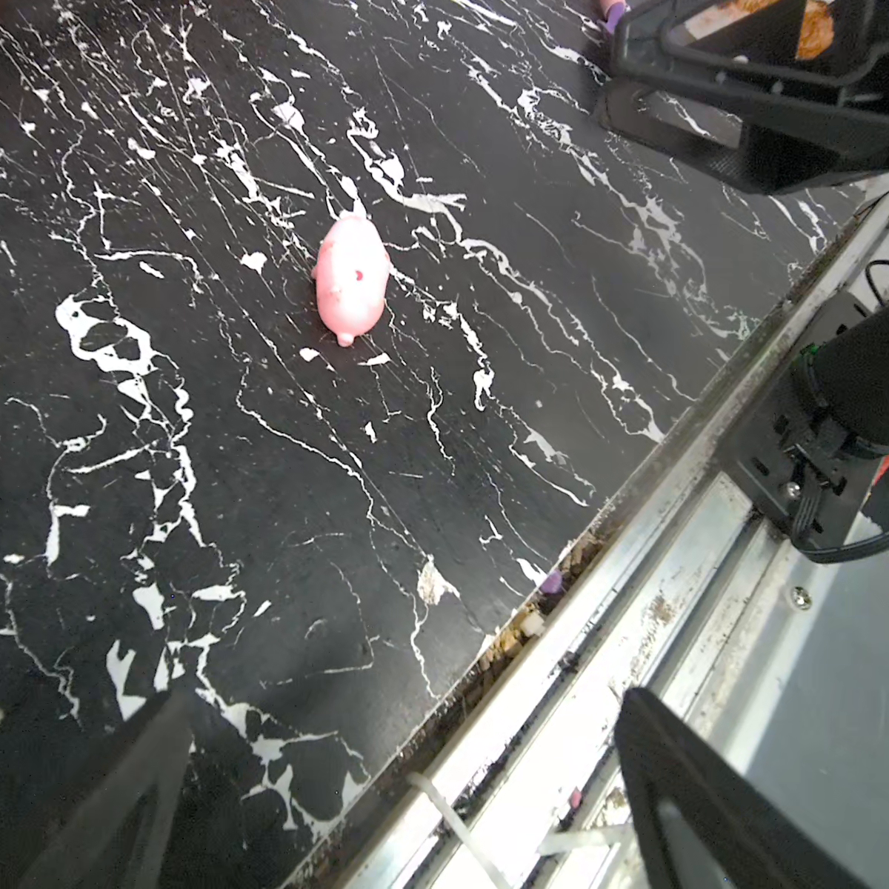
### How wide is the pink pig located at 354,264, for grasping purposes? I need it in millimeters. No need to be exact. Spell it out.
thirty-one millimetres

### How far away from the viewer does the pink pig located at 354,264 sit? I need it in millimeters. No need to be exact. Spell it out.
two hundred eight millimetres

